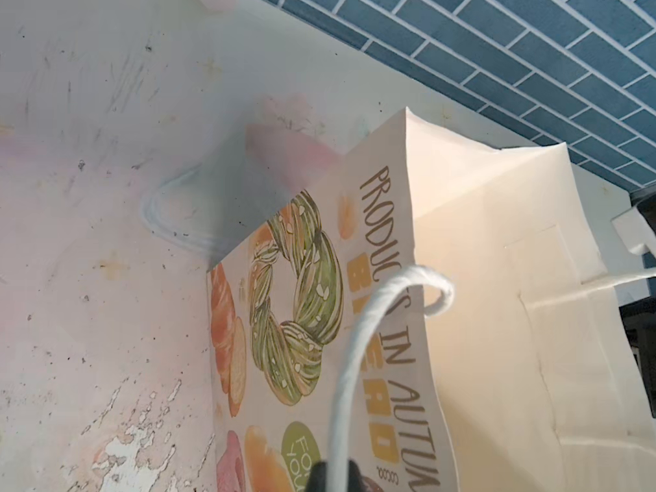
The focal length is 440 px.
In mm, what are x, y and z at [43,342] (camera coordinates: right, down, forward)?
(-205, 64, 322)

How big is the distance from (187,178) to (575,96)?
23.56 inches

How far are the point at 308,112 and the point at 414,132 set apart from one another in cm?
36.4

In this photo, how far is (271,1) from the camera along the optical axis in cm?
55.3

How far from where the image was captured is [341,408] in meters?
0.091

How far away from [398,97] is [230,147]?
0.855ft

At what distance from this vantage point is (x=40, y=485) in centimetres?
30.1

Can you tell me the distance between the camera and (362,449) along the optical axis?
0.435 ft

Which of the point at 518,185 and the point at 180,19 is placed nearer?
the point at 518,185

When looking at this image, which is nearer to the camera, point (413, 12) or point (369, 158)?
point (369, 158)

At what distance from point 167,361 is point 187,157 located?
17.4cm

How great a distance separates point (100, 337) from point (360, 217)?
27.3cm

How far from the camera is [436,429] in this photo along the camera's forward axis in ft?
0.352

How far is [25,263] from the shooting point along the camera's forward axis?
32.9 cm

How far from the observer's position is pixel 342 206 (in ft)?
0.550

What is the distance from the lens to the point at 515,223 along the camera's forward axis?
0.210m

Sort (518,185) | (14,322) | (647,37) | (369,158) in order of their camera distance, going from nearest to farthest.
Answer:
(369,158) → (518,185) → (14,322) → (647,37)

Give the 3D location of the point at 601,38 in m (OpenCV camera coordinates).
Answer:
(0.365, -0.258, 0.562)

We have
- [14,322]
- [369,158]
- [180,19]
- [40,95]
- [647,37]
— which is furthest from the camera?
[647,37]

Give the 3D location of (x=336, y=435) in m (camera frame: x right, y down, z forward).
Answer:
(0.002, 0.036, 0.090)

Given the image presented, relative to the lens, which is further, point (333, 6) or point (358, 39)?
point (358, 39)

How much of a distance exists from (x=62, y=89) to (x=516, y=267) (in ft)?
1.260

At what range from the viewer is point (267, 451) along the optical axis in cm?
24.2
